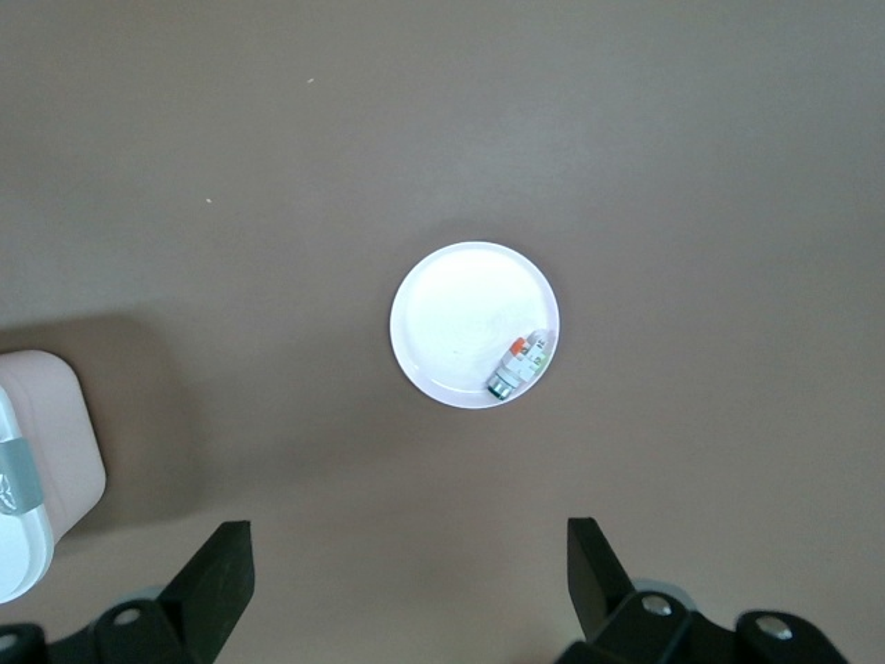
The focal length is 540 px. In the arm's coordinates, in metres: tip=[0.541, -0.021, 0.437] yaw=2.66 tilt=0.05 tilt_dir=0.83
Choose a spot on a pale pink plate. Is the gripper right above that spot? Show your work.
Pale pink plate: at (450, 325)
Spot straight below the gripper: (437, 323)
Error right in the picture ≈ 0.015 m
Error up in the picture ≈ -0.002 m
Picture right, in the arm's axes = (cos(yaw), sin(yaw)) = (cos(2.66), sin(2.66)) = (-0.886, 0.463)
Picture up, in the arm's axes = (-sin(yaw), cos(yaw)) = (-0.463, -0.886)
Move = error right × picture right + error up × picture up = 0.015 × (-0.886, 0.463) + (-0.002) × (-0.463, -0.886) = (-0.012, 0.009) m
Target = tip + move = (0.541, -0.021) + (-0.012, 0.009) = (0.529, -0.012) m
Distance to move = √((-0.012)² + 0.009²) = 0.015 m
Lined up (within 0.02 m)? 0.015 < 0.02, so yes
